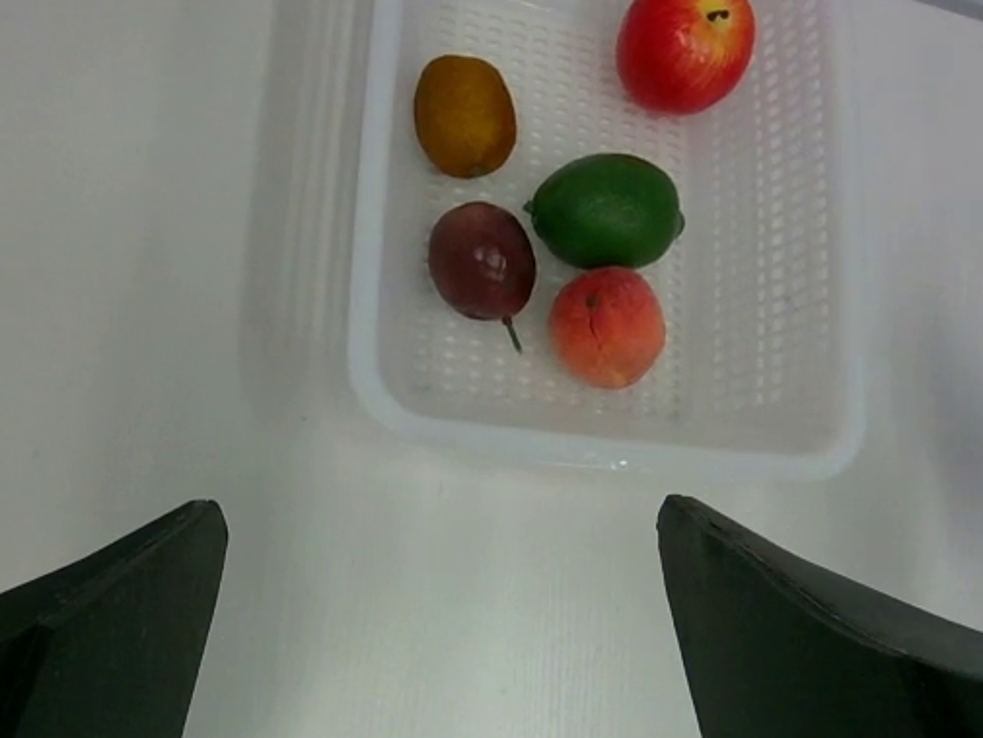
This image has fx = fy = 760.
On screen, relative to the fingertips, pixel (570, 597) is lower.
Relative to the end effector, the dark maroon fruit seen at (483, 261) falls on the right.
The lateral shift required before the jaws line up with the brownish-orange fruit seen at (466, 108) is 13mm to the right.
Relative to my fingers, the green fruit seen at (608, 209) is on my right.
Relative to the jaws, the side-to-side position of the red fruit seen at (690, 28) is 141mm to the right.
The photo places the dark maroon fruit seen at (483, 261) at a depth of 400mm.
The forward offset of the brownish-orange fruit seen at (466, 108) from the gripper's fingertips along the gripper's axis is 320mm.
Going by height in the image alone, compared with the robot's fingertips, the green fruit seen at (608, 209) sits higher.
